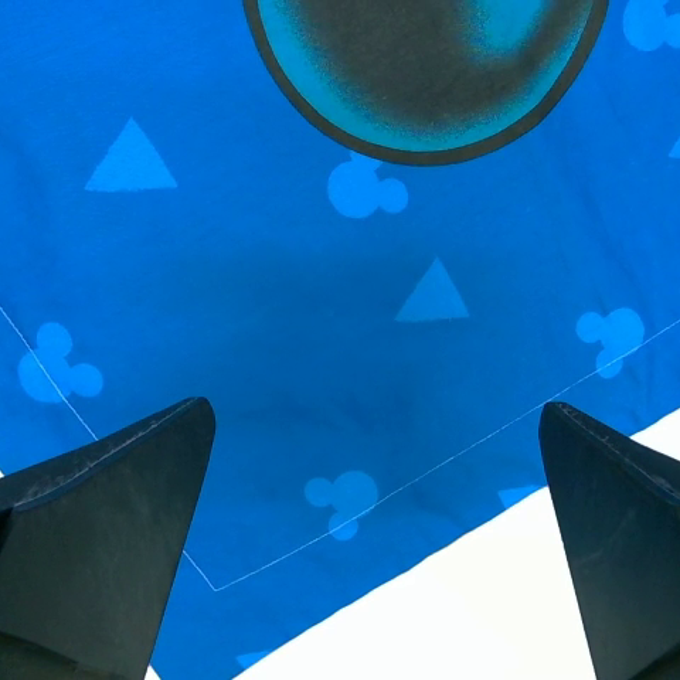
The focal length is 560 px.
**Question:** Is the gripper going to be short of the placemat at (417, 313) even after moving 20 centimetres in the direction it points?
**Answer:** Nope.

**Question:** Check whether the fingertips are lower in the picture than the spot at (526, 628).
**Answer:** Nope.

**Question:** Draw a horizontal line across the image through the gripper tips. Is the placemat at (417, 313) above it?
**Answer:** Yep.

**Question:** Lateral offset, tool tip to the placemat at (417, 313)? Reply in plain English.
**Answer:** 1.5 centimetres right, roughly.

